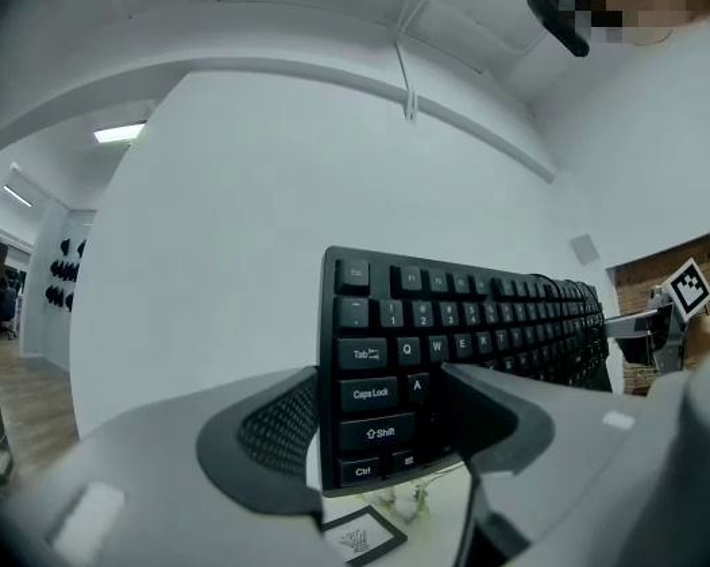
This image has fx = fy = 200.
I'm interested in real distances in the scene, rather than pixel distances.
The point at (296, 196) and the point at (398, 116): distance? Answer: I'd say 61.4 centimetres.
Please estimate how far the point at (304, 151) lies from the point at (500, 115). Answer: It comes to 140.8 centimetres.
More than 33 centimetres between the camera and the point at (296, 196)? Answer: yep
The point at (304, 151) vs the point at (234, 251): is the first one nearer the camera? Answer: nope
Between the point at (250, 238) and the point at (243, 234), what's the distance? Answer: About 2.0 centimetres apart.
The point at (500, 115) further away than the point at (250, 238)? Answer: yep
